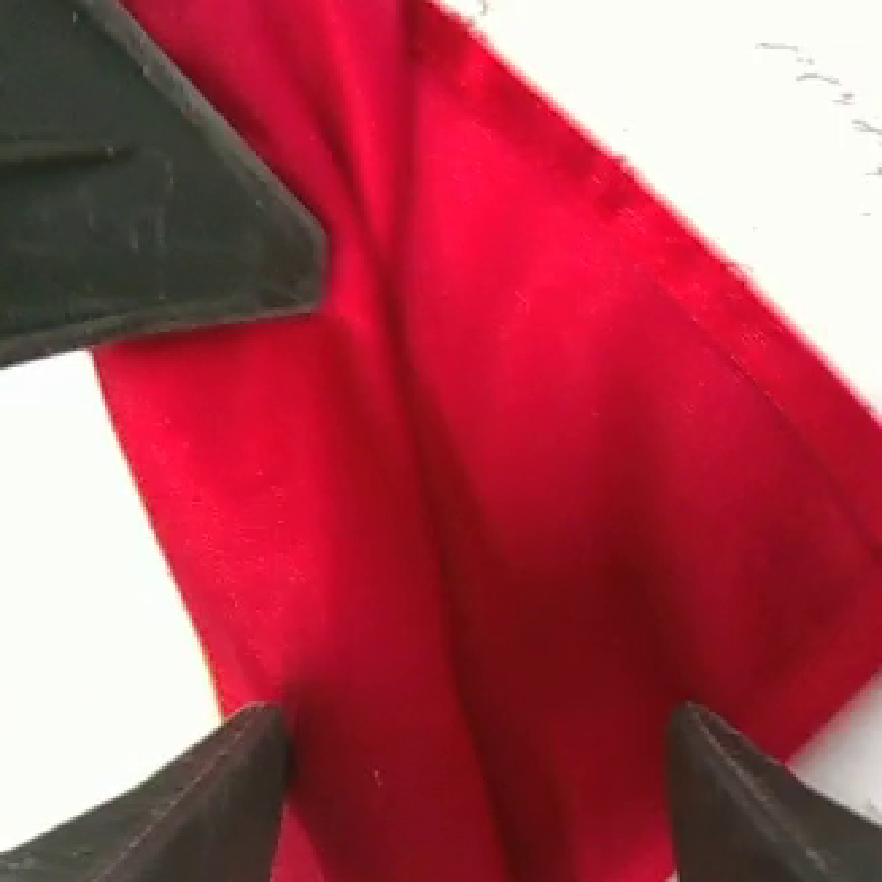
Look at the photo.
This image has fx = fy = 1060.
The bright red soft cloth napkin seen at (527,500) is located 38 millimetres from the end effector's fingertips.
